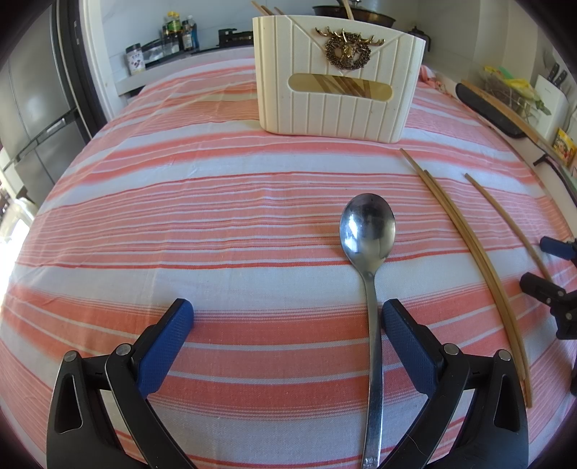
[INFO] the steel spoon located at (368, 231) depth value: 11.8 centimetres.
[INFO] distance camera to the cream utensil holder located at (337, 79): 15.6 centimetres.
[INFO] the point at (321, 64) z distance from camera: 14.4 centimetres.
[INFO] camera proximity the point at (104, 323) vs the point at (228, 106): The point at (104, 323).
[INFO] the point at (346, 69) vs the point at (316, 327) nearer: The point at (316, 327).
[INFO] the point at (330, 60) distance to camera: 13.9 centimetres.
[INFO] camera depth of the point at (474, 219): 14.4 centimetres.
